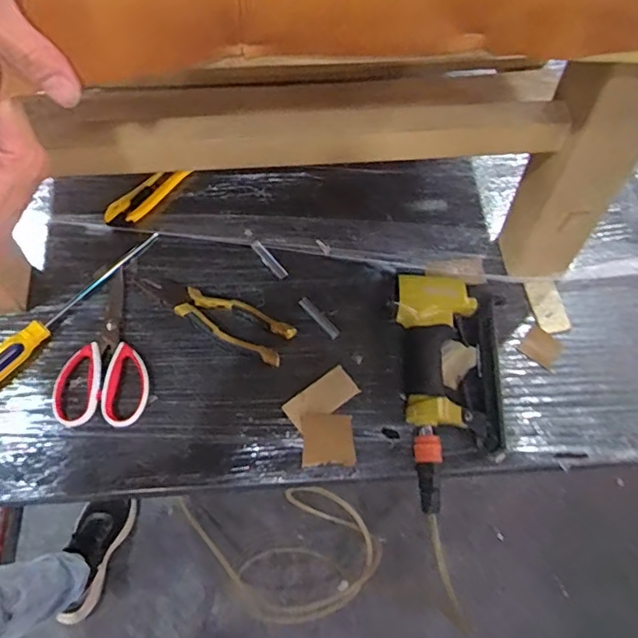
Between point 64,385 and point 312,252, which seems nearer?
point 64,385

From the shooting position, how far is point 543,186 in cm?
53.9

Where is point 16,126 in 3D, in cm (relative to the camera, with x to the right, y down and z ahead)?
(-16.6, -10.6, 30.2)

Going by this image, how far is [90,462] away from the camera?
578 mm

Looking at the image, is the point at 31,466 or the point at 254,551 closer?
the point at 31,466

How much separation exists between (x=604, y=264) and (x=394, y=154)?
343 millimetres

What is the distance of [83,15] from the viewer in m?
0.28

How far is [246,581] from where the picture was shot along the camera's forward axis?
3.881ft

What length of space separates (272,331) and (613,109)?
0.39 m

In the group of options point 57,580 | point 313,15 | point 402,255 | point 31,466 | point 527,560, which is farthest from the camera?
point 527,560

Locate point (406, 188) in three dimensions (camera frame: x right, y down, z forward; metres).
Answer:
(0.116, -0.172, 0.727)

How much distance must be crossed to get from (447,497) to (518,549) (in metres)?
0.19

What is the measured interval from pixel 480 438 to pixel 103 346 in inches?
16.83

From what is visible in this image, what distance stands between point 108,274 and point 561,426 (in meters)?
0.55

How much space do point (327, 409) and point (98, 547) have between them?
0.82 m

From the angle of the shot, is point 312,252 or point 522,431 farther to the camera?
point 312,252

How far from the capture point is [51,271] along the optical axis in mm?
673

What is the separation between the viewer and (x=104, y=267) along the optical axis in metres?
0.67

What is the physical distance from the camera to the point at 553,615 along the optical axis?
42.97 inches

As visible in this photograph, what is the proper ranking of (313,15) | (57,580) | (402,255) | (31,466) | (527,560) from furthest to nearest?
(527,560)
(57,580)
(402,255)
(31,466)
(313,15)

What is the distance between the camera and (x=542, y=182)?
1.764ft

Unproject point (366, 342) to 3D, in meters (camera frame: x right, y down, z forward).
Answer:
(0.055, 0.028, 0.637)

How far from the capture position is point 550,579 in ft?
3.73
